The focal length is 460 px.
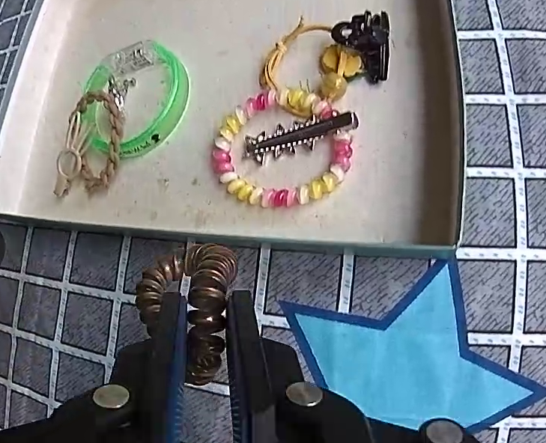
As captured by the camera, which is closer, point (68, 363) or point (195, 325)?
point (195, 325)

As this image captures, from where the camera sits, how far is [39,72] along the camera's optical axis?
308mm

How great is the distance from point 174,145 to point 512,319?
0.207m

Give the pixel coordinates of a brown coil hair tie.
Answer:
(199, 277)

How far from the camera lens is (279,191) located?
0.231 metres

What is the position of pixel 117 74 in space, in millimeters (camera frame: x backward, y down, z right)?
(-284, -98, -102)

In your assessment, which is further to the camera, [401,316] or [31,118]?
[31,118]

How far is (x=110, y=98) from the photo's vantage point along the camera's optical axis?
0.259 m

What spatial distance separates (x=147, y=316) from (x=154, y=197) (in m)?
0.137

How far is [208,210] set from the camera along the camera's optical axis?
0.821 ft

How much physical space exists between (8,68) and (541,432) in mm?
465

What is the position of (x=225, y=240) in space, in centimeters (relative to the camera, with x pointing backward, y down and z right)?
(-21.8, 0.9, -2.2)

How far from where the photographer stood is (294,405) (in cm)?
7.5

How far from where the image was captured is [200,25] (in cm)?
27.9

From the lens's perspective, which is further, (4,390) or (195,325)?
(4,390)

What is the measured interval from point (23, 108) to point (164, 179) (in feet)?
0.455

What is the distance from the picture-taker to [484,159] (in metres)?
0.213

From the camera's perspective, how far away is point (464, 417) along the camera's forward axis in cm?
19.1
